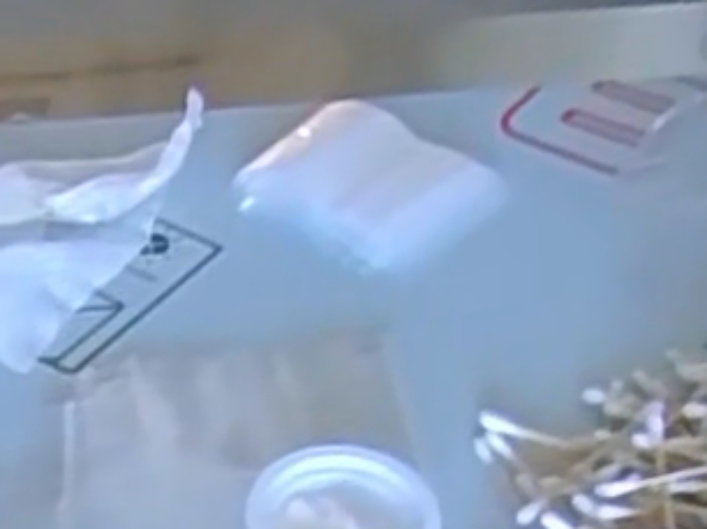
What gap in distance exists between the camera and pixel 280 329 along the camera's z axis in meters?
0.524

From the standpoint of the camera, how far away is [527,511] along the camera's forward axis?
45.5 cm

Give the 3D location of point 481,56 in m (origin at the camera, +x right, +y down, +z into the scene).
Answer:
(0.060, -0.098, 0.721)

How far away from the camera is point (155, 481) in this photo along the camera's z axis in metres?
0.462

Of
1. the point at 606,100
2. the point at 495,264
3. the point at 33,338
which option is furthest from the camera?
the point at 606,100

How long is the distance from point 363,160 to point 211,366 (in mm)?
127

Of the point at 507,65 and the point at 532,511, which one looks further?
the point at 507,65

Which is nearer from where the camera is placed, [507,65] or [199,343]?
[199,343]

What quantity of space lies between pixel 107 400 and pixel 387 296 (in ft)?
0.380

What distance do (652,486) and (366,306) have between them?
131mm

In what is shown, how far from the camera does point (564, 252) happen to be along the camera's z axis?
1.867 ft

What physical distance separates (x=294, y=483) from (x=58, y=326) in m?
0.126

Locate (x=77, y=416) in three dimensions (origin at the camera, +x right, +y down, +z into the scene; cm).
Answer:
(-8.9, 4.9, 47.8)

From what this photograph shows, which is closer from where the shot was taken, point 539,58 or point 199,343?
point 199,343

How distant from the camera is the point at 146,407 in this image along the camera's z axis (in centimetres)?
48.6

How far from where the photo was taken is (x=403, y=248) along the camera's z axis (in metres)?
0.571

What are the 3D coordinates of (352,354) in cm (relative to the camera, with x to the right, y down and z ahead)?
(0.0, 3.1, 52.0)

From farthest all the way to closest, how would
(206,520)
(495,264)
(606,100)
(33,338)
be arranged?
(606,100) > (495,264) > (33,338) > (206,520)

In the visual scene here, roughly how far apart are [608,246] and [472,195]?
5.8cm

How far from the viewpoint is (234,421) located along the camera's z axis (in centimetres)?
48.5

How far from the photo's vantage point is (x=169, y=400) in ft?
1.606

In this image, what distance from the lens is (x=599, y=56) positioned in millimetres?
719

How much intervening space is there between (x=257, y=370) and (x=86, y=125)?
174mm
